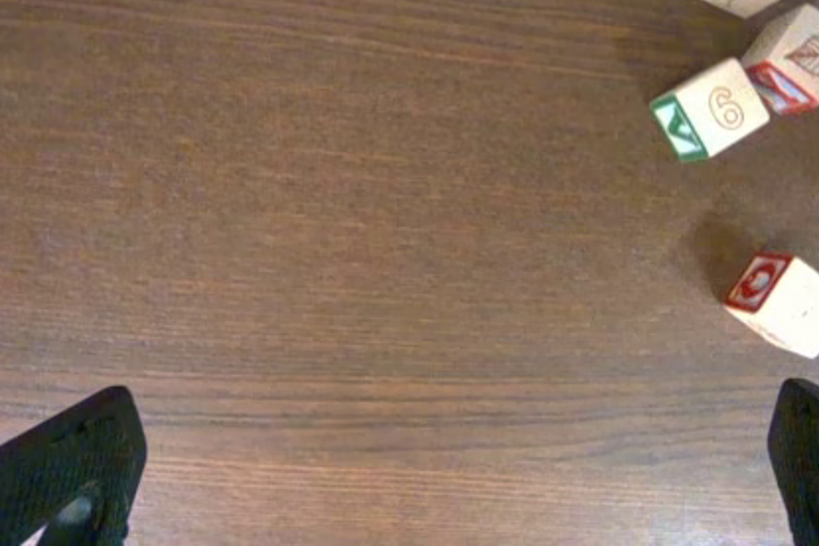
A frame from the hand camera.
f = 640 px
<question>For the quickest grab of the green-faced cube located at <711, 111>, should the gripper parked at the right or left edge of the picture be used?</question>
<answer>Right</answer>
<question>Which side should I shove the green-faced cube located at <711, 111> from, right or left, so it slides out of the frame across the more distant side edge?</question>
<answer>Right</answer>
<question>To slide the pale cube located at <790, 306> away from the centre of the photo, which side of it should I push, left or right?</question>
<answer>Left</answer>
